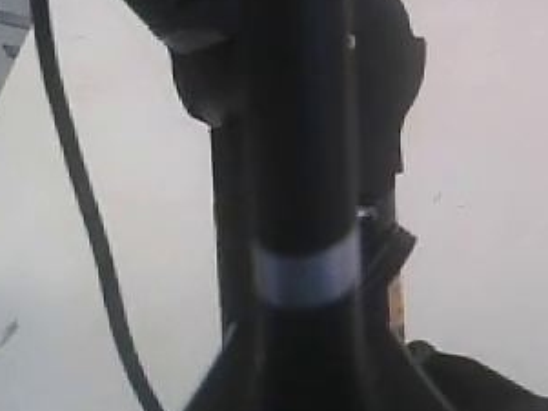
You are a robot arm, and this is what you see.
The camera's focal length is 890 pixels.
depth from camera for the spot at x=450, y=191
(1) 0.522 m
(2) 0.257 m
(1)
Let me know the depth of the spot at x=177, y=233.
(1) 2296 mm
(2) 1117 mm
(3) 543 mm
(3)
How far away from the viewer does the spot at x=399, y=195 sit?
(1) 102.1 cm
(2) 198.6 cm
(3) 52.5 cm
(3)
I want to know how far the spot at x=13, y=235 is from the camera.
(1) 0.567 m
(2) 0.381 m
(1)
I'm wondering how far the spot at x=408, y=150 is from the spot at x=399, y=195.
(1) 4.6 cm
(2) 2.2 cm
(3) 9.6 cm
(1)
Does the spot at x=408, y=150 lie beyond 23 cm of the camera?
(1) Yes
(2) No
(1)
